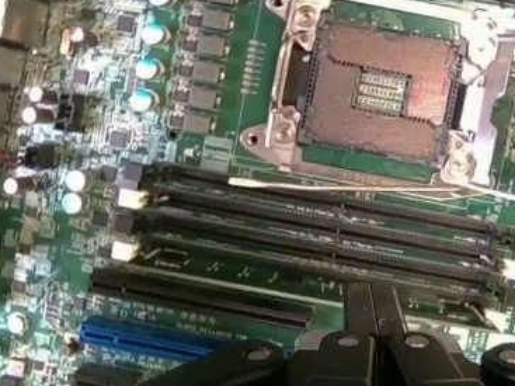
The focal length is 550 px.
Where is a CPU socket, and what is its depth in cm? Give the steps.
Position in the image: (369, 91)
Edge pixels: (309, 75), (450, 108)
Apparent size = sqrt((450 - 309)^2 + (108 - 75)^2) = 145 px
Physical size ≈ 5.7 cm
Distance from the camera = focal length * physical size / apparent size = 550 * 5.7 / 145 = 21.6 cm
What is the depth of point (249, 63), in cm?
22.0
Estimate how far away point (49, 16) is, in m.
0.221
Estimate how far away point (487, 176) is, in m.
0.206
